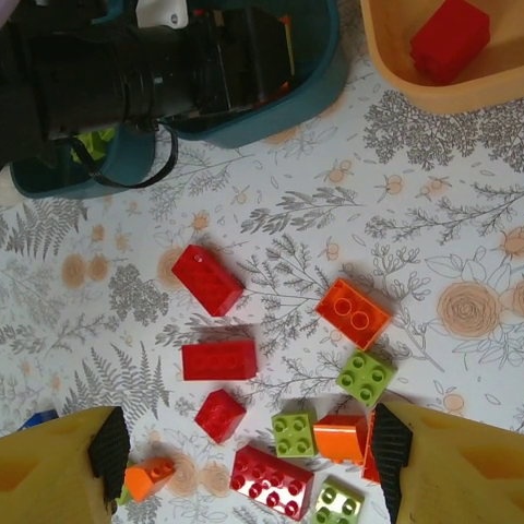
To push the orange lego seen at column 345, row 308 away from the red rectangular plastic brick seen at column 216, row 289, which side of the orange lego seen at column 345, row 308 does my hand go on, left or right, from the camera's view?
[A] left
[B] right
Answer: [A] left
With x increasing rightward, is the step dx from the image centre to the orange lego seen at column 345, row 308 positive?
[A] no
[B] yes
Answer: [B] yes
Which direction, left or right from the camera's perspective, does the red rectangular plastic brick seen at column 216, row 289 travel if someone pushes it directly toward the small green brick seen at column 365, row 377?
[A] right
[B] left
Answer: [A] right
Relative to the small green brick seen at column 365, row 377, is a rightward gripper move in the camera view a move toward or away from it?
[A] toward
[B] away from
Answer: [A] toward
